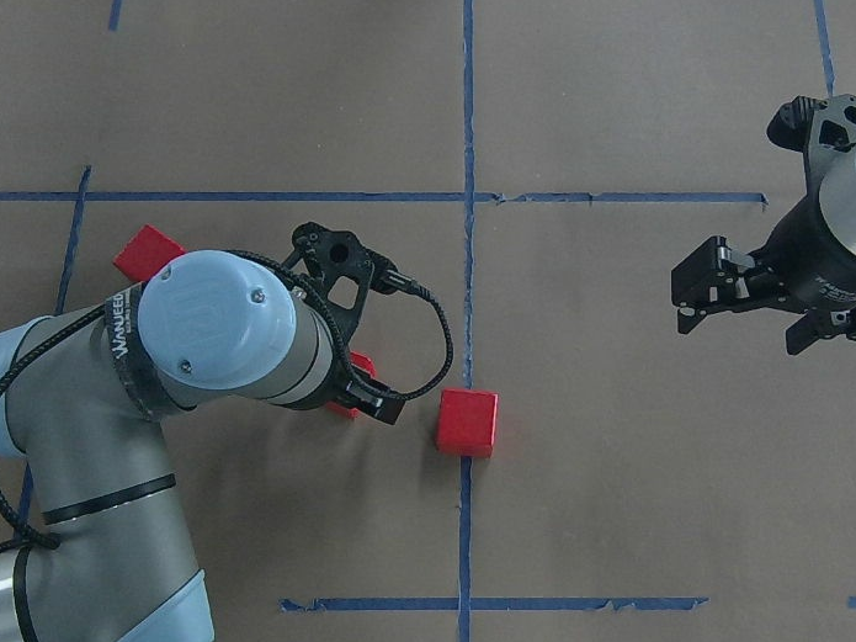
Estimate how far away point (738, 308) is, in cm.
60.6
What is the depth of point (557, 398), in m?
0.823
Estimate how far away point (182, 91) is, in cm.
93.7
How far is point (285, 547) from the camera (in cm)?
76.9
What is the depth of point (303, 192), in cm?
90.0
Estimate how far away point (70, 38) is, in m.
0.966
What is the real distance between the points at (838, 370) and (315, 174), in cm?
56.1
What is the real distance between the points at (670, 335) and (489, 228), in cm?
21.2
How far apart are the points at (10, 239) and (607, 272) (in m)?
0.608
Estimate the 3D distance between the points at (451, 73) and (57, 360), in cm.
57.9
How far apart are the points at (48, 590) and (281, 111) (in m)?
0.585
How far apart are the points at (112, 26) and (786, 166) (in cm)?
76.0
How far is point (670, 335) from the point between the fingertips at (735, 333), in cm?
17.5
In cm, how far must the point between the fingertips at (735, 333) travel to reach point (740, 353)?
17.6
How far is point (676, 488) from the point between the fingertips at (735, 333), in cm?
19.0
